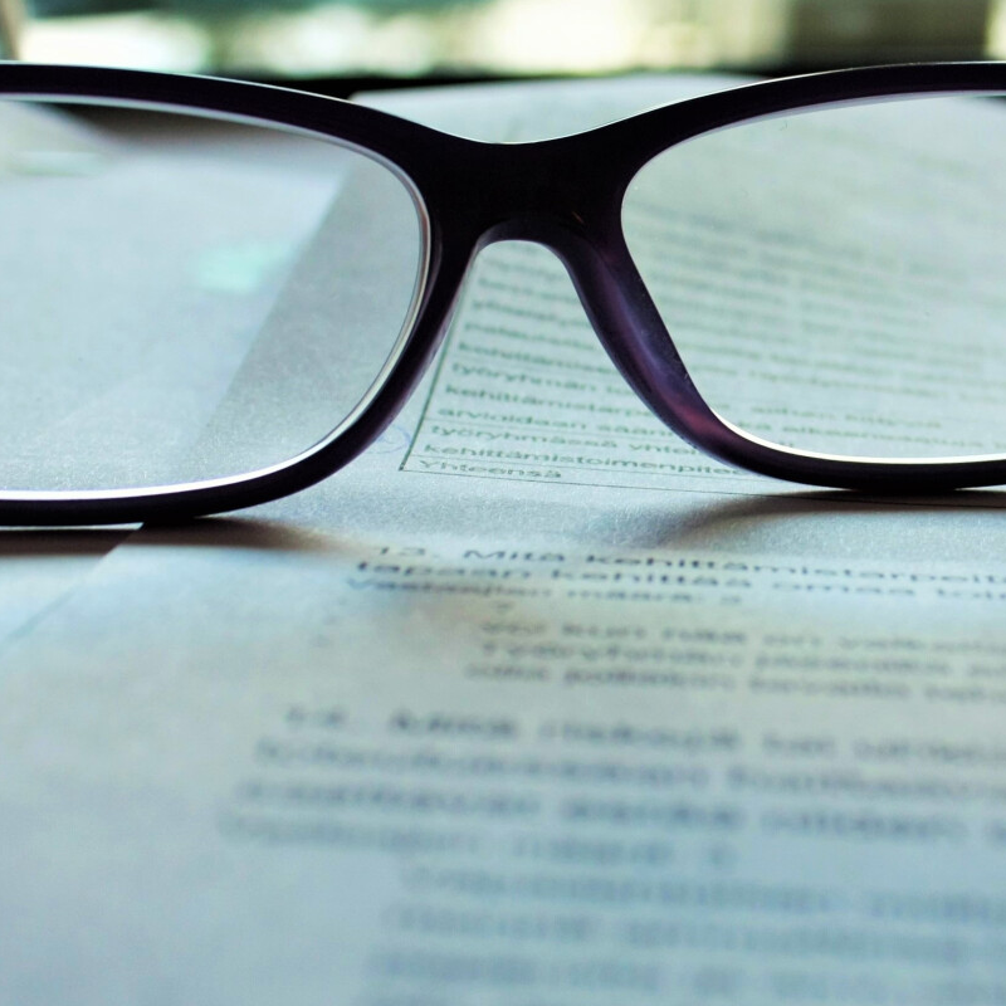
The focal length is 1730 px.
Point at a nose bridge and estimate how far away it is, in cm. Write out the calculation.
Position in the image: (536, 194)
Endpoints: (454, 191), (613, 194)
Span in pixels = √((613 − 454)² + (194 − 191)²) = 159 px
Physical span ≈ 1.1 cm
Depth = focal length × physical span ÷ span in pixels = 1730 × 1.1 ÷ 159 = 12.0 cm
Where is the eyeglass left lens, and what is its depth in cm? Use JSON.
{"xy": [63, 293], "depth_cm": 15.2}
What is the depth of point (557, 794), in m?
0.088
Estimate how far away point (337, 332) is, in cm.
13.8
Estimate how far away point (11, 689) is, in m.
0.094
